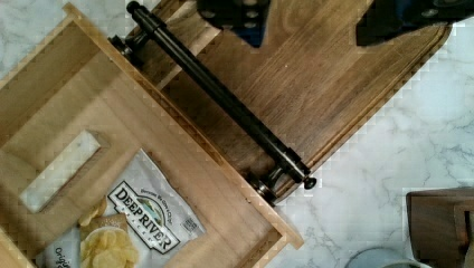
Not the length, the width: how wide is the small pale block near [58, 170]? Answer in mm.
about 29 mm
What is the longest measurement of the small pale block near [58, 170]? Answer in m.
about 0.114 m
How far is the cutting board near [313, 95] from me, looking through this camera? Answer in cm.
about 46.3 cm
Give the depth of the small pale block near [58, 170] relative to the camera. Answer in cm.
about 41.8 cm
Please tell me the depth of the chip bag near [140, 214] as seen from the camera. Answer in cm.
about 41.4 cm
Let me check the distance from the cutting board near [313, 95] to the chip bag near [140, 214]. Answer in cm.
about 26.8 cm
